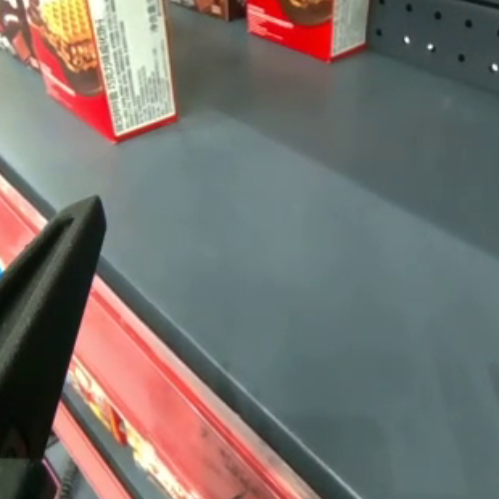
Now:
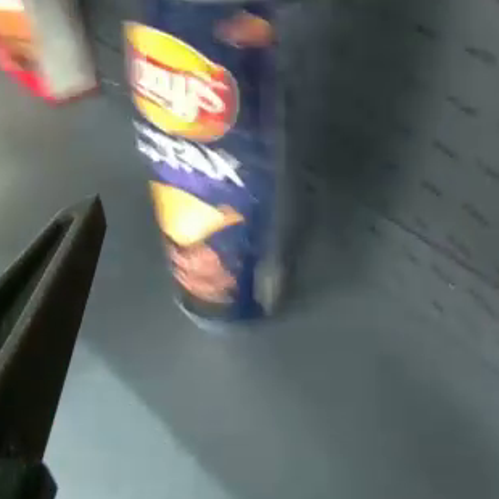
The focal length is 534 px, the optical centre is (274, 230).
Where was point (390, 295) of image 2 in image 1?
out of view
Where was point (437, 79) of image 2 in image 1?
out of view
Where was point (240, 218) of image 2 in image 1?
out of view
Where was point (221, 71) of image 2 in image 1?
out of view
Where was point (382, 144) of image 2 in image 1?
out of view
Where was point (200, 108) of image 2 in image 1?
out of view
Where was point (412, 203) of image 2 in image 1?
out of view
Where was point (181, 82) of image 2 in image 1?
out of view
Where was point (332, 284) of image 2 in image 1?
out of view
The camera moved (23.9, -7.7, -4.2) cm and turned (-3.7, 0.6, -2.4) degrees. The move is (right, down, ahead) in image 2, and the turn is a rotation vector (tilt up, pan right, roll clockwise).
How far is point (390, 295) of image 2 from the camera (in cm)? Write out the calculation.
Same point in image 1: out of view, so can't triangulate
Depth by eye ≈ 35.9 cm
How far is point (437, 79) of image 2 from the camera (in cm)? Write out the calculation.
Same point in image 1: out of view, so can't triangulate
Depth by eye ≈ 25.4 cm
